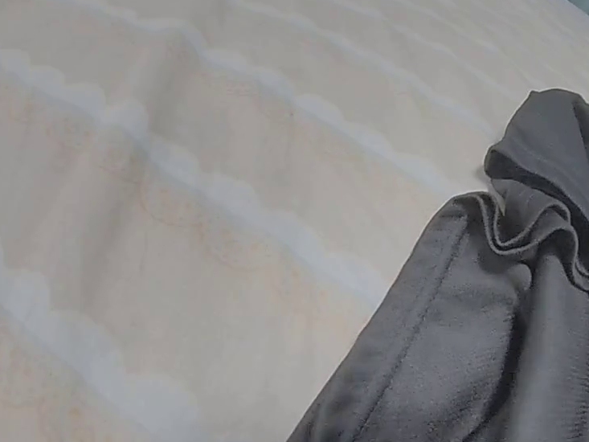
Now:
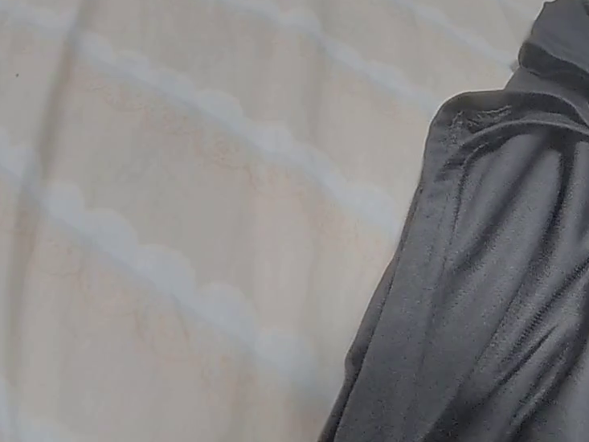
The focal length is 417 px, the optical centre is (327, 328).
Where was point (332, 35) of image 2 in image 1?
[164, 137]
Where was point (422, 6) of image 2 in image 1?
[306, 97]
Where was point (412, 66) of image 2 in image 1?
[272, 179]
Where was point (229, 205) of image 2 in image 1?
out of view
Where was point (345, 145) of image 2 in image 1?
[135, 312]
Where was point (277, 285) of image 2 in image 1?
out of view
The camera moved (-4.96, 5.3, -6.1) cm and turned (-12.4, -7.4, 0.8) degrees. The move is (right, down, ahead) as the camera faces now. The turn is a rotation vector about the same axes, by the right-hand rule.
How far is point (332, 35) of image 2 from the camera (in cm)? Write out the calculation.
Match in image 1: (164, 137)
Lens distortion: too large to triangulate
Depth ~ 19.8 cm
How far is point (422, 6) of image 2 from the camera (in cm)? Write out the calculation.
Match in image 1: (306, 97)
Lens distortion: too large to triangulate
Depth ~ 22.1 cm
